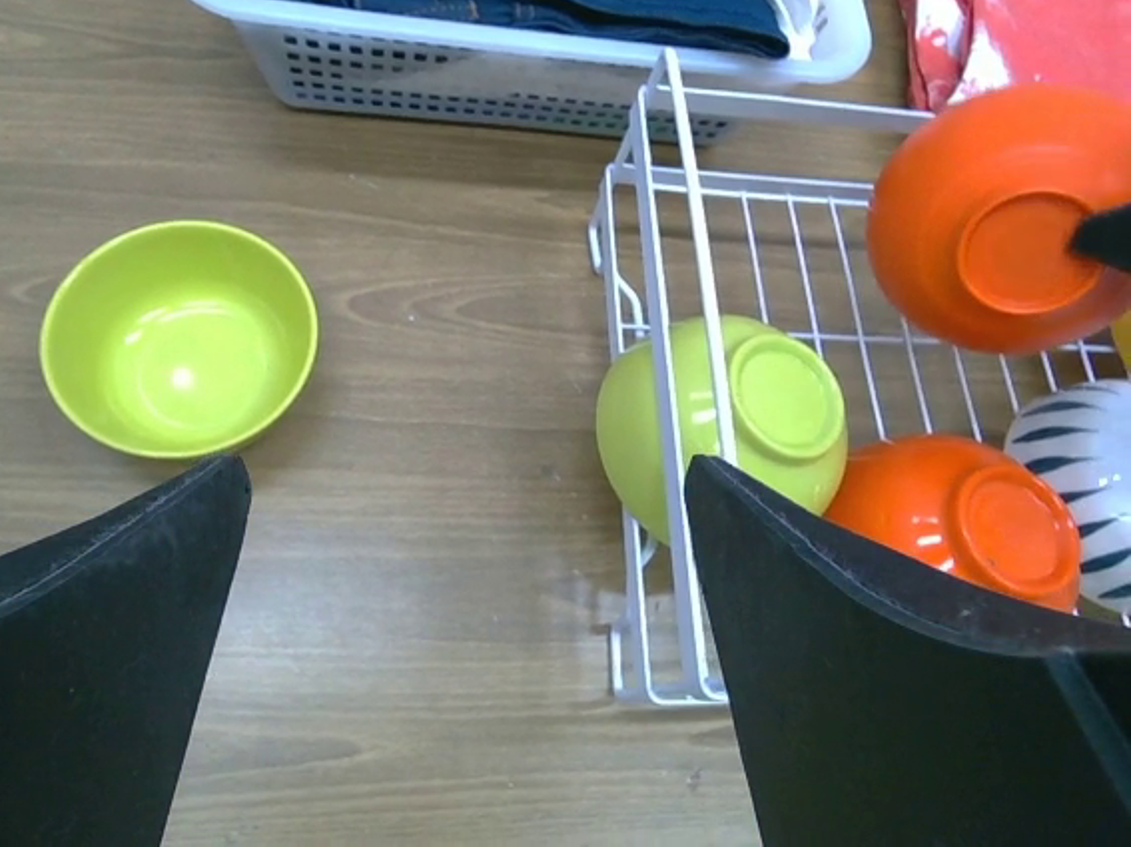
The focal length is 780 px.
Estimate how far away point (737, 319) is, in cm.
32.5
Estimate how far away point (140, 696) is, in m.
0.106
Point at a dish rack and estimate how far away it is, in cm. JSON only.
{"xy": [673, 220], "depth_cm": 46.4}
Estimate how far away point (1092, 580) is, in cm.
34.7
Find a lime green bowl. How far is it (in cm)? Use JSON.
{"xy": [180, 333], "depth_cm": 37.4}
